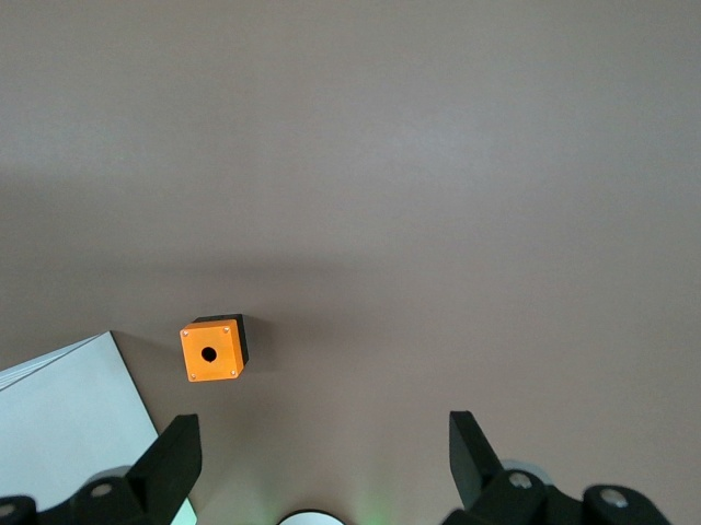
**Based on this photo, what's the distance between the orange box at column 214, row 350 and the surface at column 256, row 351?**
It's about 0.074 meters.

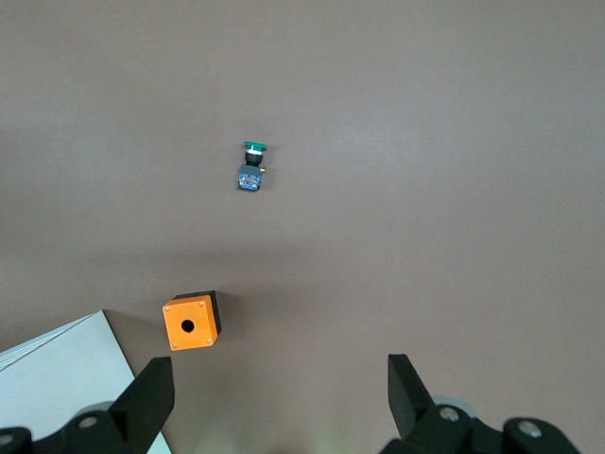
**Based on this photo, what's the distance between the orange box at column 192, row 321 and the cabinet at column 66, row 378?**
It's about 0.187 meters.

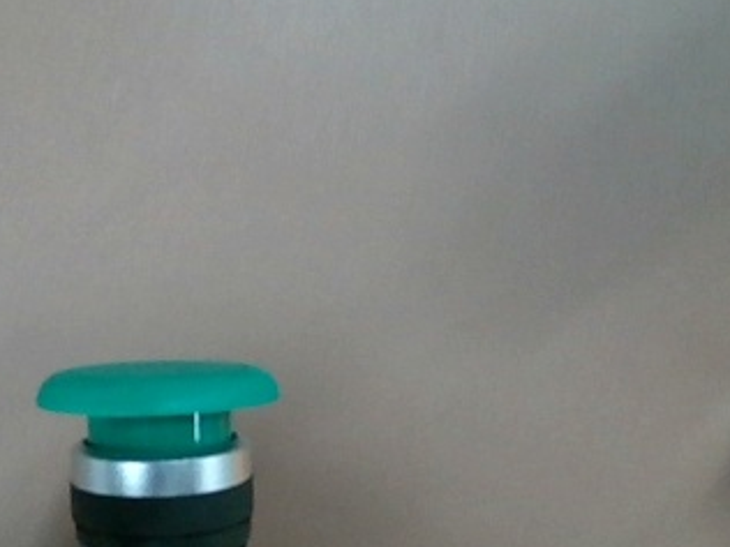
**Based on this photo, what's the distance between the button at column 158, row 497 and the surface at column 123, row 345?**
It's about 0.195 meters.

